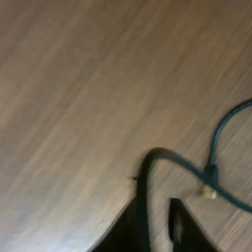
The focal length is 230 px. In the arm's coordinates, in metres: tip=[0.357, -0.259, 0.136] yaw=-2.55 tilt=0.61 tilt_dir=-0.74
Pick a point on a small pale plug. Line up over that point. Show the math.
Small pale plug: at (210, 190)
Where the gripper would land: (179, 181)
Offset right in the picture ≈ 0.032 m
Offset up in the picture ≈ -0.008 m
Picture right, in the arm's axes = (cos(yaw), sin(yaw)) = (cos(-2.55), sin(-2.55)) = (-0.830, -0.558)
Picture up, in the arm's axes = (-sin(yaw), cos(yaw)) = (0.558, -0.830)
Move = offset right × picture right + offset up × picture up = 0.032 × (-0.830, -0.558) + (-0.008) × (0.558, -0.830) = (-0.031, -0.011) m
Goal = tip + move = (0.357, -0.259) + (-0.031, -0.011) = (0.326, -0.270) m
Length of the move = √((-0.031)² + (-0.011)²) = 0.033 m
Lined up before the move (within 0.02 m)? 0.033 ≥ 0.02, so no
